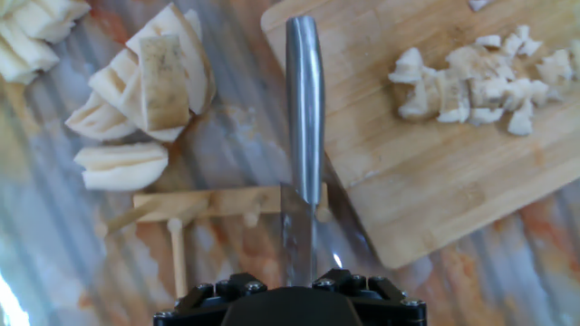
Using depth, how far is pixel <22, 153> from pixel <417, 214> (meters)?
0.332 m
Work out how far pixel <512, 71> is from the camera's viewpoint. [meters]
0.324 m
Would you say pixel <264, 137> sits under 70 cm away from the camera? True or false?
true
